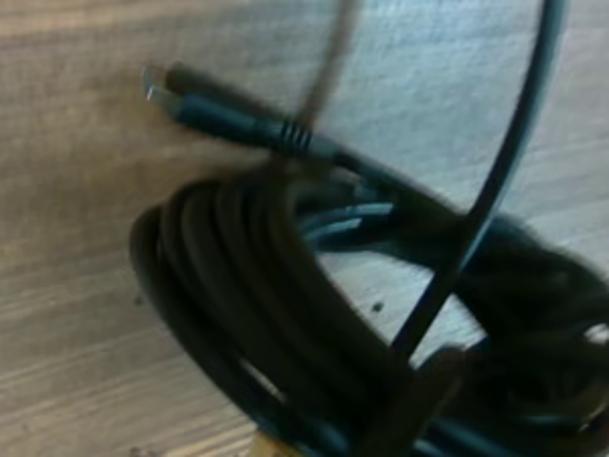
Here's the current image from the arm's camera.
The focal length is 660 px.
Seen from the camera, the point at (x=512, y=251) lies at a depth of 17cm.
Seen from the camera, the point at (x=304, y=154) lies at a depth of 18cm.
Seen from the camera, the point at (x=579, y=205) lies at a depth of 25cm.
Seen from the camera, the point at (x=53, y=312) lies at a depth of 16cm.
Seen from the camera, the point at (x=120, y=225) lies at a depth of 16cm.
